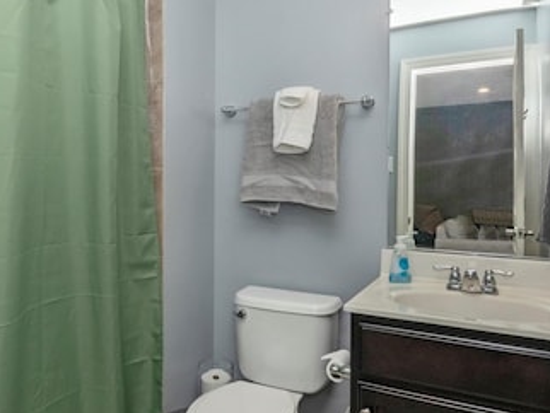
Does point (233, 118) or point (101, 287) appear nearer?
point (101, 287)

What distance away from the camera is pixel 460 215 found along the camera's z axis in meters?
1.79

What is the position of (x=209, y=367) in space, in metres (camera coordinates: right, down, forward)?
(-0.30, 0.71, 2.12)

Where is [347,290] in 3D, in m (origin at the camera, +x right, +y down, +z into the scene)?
(0.27, 0.33, 1.97)

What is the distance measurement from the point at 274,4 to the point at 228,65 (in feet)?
1.06

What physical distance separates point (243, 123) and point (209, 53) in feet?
1.14

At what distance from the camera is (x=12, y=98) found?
1.17 meters

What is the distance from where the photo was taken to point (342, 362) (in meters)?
1.72

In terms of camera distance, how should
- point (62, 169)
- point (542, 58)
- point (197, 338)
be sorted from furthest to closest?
point (197, 338)
point (542, 58)
point (62, 169)

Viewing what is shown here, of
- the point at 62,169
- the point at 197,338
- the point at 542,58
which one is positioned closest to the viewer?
the point at 62,169

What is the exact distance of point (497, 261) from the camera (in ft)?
5.67

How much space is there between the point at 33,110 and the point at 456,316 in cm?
129

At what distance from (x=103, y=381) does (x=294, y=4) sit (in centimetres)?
162

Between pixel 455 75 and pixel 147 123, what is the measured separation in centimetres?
113

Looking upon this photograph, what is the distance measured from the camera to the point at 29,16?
4.00ft

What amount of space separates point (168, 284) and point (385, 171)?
3.10ft

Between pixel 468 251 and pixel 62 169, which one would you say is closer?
pixel 62 169

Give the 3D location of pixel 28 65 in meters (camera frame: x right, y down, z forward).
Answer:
(-0.67, -0.38, 1.21)

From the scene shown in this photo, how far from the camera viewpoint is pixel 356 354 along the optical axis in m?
1.46

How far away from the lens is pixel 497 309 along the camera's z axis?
1.61m

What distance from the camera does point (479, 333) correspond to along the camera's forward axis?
1319 millimetres

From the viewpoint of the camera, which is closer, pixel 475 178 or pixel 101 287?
pixel 101 287

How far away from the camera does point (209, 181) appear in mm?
2109
